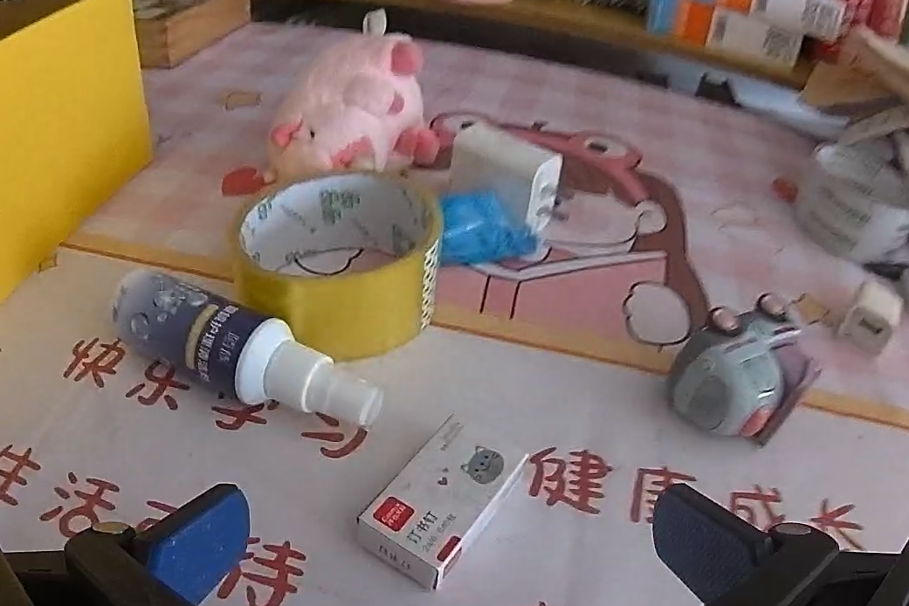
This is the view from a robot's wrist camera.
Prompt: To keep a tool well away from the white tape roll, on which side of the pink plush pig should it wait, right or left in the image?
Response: left

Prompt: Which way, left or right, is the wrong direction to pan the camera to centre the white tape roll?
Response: left

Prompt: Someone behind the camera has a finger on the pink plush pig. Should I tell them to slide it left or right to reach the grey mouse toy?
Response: right

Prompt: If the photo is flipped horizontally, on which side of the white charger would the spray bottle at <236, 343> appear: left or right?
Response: right

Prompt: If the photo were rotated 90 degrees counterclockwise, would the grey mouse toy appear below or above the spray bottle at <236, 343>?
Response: above

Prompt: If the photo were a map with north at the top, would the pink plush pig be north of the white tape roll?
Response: yes

